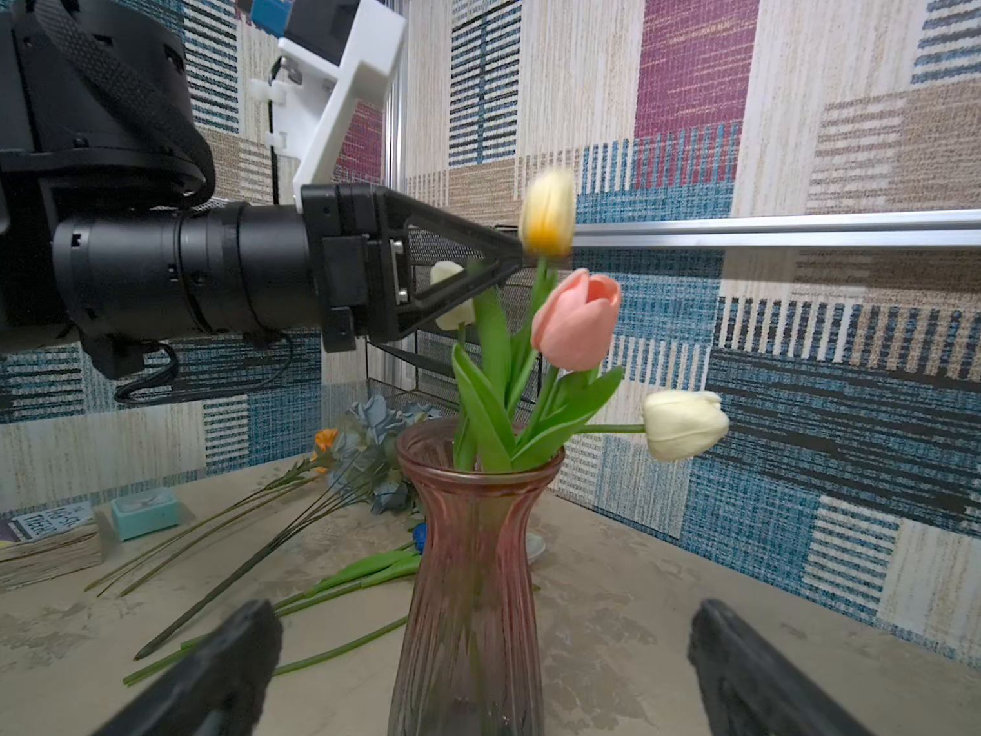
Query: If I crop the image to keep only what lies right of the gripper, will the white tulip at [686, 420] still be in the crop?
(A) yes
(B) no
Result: A
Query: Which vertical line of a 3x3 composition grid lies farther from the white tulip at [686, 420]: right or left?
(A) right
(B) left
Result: B
